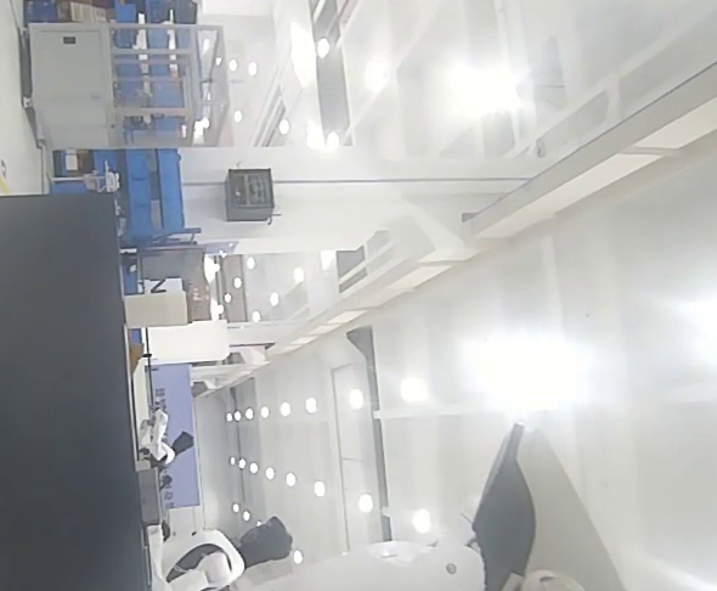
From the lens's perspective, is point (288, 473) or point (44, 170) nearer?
point (44, 170)

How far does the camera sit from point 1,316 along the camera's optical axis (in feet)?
2.798

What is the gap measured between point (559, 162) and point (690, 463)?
2473 millimetres

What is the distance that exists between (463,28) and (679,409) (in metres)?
3.829

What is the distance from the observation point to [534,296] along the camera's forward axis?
5.851 meters

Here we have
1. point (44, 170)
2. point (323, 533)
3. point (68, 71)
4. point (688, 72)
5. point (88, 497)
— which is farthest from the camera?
point (323, 533)

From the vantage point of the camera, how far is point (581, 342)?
536.9 centimetres

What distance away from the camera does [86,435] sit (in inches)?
33.94

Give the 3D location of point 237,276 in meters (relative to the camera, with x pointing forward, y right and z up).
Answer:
(7.726, -1.574, 0.267)

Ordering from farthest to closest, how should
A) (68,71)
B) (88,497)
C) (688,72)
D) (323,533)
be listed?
(323,533) → (68,71) → (688,72) → (88,497)

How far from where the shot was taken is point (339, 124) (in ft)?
23.467

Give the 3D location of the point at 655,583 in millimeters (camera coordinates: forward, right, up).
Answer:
(4535, 2234, -2143)

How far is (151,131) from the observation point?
598.3cm

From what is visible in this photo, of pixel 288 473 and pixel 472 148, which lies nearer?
pixel 472 148

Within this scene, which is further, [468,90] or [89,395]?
[468,90]

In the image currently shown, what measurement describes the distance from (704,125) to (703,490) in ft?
7.864

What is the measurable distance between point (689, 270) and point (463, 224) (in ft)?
7.521

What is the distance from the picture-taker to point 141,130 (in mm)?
5922

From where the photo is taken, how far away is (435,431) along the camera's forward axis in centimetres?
670.8

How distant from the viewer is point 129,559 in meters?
0.841

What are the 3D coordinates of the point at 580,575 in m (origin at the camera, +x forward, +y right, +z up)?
(0.090, 0.034, -0.042)

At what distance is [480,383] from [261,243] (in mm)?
2849

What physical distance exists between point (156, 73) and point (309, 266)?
9.854 ft
